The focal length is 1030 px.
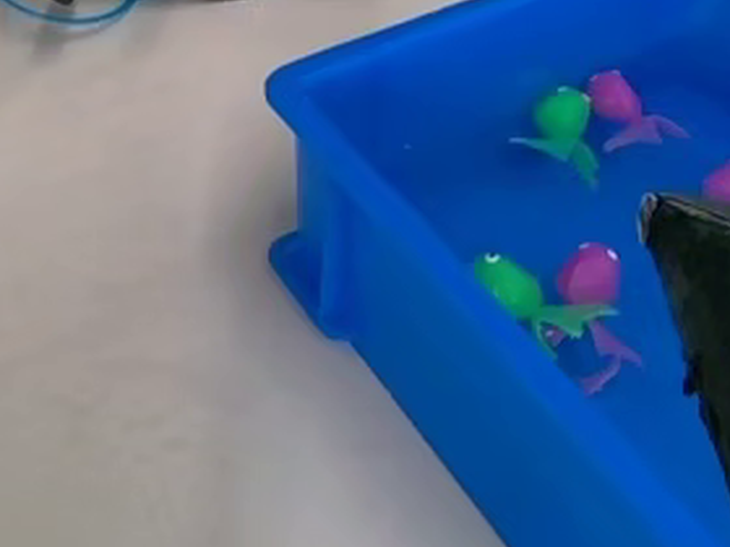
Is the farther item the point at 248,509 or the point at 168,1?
the point at 168,1

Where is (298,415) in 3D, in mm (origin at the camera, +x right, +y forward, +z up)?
(-20, 310, -42)

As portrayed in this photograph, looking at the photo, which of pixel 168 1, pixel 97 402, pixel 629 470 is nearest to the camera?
pixel 629 470

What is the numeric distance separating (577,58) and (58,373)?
0.199 m

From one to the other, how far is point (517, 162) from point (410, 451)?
0.365ft

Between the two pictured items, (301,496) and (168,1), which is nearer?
(301,496)

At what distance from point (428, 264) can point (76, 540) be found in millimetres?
124

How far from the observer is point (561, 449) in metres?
0.237

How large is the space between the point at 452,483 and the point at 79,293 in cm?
13.3

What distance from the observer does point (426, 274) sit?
0.259 meters

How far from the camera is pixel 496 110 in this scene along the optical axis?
0.345 m

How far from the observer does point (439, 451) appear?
30.2 centimetres

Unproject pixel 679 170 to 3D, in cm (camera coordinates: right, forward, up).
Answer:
(10.7, 36.7, 3.6)

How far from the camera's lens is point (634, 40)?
0.363 meters

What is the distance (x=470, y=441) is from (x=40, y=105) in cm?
21.6

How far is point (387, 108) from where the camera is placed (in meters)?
0.312

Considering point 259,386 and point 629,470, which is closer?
point 629,470

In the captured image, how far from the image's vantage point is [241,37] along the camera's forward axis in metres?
0.422

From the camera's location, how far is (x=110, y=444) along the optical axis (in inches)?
11.80

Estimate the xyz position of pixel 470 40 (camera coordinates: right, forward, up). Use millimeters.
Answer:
(32, 315, 71)

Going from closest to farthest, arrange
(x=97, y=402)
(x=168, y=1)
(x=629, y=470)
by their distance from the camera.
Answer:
(x=629, y=470) < (x=97, y=402) < (x=168, y=1)

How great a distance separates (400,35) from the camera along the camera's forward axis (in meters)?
0.302
